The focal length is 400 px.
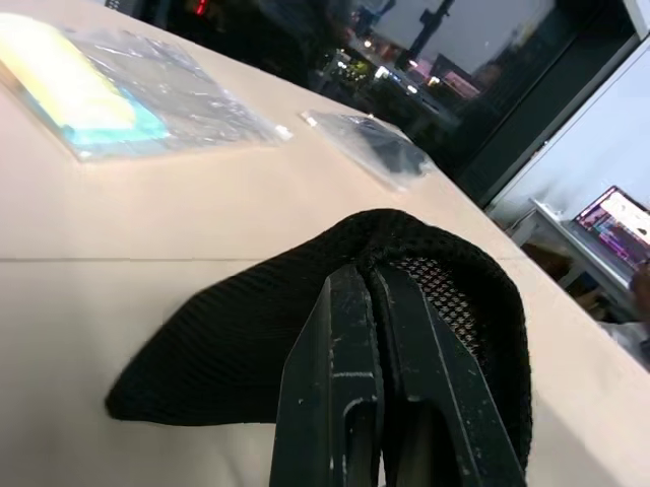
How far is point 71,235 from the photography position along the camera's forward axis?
193 mm

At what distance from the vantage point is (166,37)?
46.2cm

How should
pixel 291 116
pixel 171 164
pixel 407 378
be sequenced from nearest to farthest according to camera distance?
pixel 407 378, pixel 171 164, pixel 291 116

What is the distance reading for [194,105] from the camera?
36.9cm

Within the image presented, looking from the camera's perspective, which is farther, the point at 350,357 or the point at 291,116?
the point at 291,116

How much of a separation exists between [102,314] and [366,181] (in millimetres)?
366

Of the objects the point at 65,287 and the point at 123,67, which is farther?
the point at 123,67

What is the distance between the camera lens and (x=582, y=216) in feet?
4.614

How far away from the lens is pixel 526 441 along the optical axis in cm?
10.4

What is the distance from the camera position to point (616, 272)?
1.189m

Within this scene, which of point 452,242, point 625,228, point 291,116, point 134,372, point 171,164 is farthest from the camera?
point 625,228

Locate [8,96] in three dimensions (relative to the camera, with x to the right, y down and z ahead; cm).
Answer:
(-19.8, -9.1, 24.6)

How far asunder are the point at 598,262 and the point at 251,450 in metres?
1.313

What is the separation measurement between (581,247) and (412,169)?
902 millimetres

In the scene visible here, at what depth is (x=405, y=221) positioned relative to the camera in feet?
0.338

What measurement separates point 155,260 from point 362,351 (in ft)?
0.581

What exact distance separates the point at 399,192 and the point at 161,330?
41.7 centimetres

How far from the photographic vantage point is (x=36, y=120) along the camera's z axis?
243 millimetres

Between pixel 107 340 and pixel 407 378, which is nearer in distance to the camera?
pixel 407 378

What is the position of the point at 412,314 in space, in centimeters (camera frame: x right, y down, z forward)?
(1.5, 1.2, 7.0)

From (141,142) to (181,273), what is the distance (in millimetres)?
121

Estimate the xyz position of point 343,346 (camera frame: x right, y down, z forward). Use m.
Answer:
(0.002, 0.016, 0.062)

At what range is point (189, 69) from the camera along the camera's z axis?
42.5 centimetres
